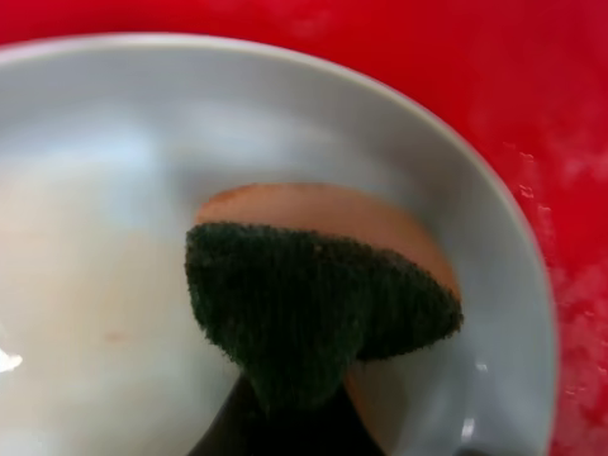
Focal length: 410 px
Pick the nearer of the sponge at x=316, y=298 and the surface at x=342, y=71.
The sponge at x=316, y=298.
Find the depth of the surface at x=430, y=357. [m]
0.122 meters.
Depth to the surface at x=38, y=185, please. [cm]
7.4 centimeters.
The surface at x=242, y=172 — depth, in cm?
9.0 centimeters.
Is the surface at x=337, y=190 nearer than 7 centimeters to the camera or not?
No.
